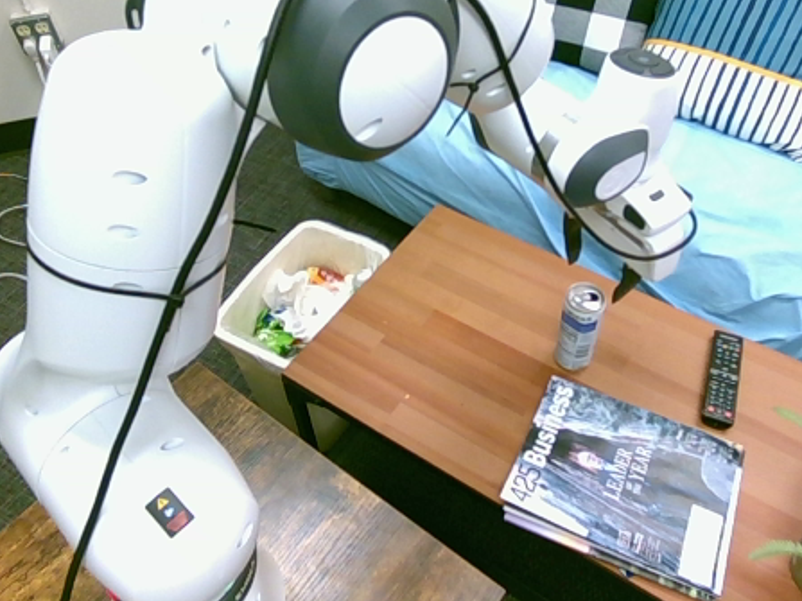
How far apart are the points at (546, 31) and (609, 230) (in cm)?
40.3
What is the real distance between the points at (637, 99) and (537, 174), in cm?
12.2
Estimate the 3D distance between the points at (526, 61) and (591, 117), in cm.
20.9
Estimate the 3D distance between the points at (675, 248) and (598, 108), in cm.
21.1
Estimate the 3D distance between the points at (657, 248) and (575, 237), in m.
0.169
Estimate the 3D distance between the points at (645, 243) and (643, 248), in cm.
0.7
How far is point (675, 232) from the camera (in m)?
0.800
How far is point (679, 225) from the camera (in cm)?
80.3
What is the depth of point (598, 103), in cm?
70.1
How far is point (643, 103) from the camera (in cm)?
70.1
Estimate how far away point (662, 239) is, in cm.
79.4
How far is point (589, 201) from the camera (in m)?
0.717
